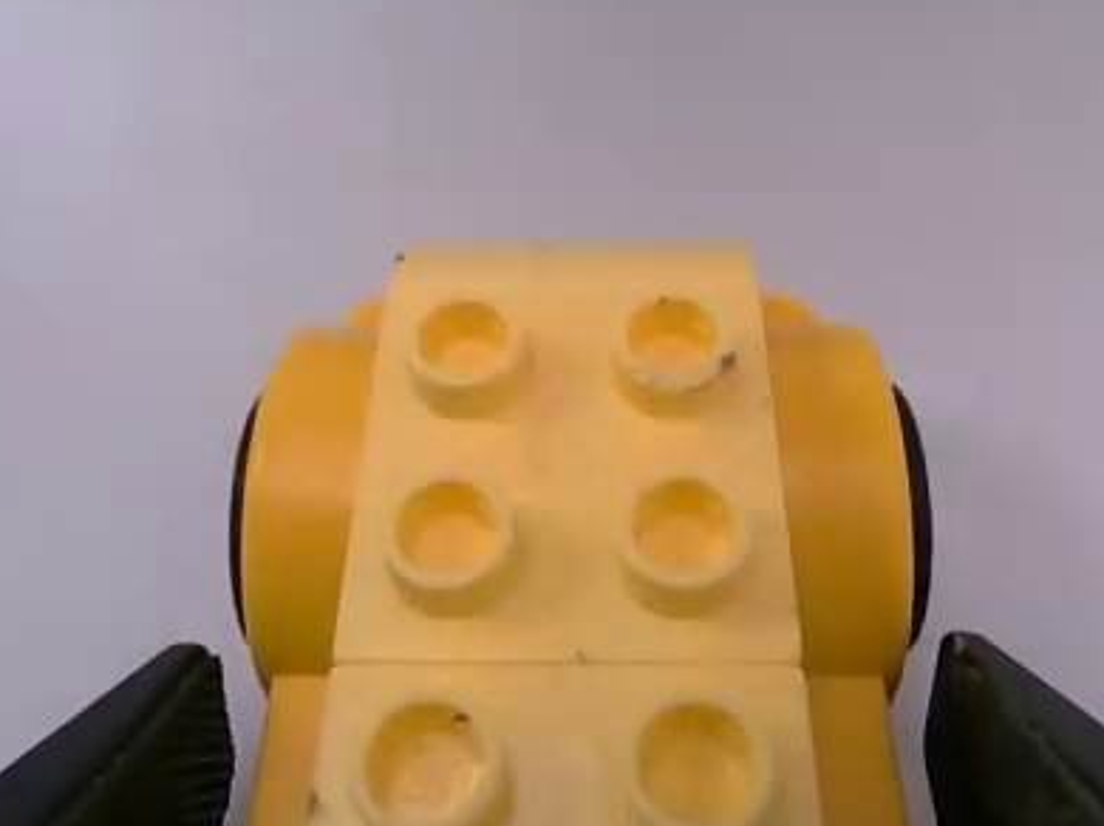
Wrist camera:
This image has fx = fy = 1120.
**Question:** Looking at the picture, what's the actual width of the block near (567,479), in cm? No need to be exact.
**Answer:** ~3 cm.

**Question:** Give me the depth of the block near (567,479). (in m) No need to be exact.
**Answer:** ~0.07 m.

